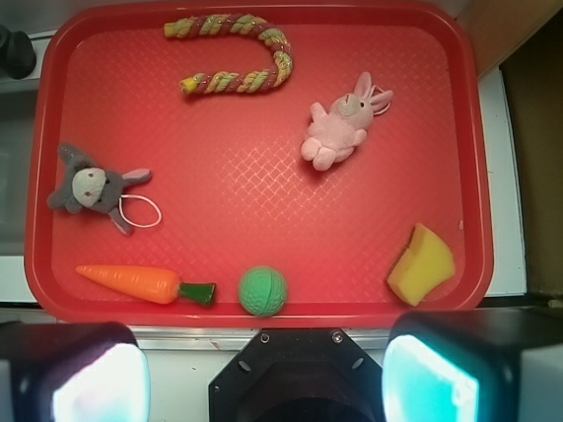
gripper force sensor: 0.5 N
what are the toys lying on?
a red plastic tray
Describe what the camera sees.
A tray holds a pink bunny toy, a grey plush animal, a toy carrot, a green ball, a yellow wedge-like piece and a bent striped rope, with the gripper at the bottom edge.
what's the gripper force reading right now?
The gripper force reads 0.5 N.
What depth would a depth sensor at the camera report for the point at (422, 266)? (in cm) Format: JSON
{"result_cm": 25.7}
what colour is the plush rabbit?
The plush rabbit is pink.
